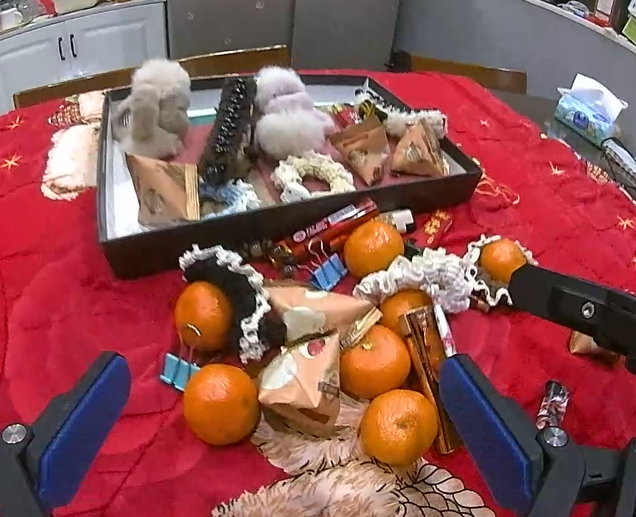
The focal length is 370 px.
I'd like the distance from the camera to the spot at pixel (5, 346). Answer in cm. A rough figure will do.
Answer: around 16cm
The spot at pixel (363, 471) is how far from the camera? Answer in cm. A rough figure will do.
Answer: around 16cm
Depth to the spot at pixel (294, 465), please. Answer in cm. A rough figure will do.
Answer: around 16cm
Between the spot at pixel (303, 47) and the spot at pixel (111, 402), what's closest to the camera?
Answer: the spot at pixel (111, 402)
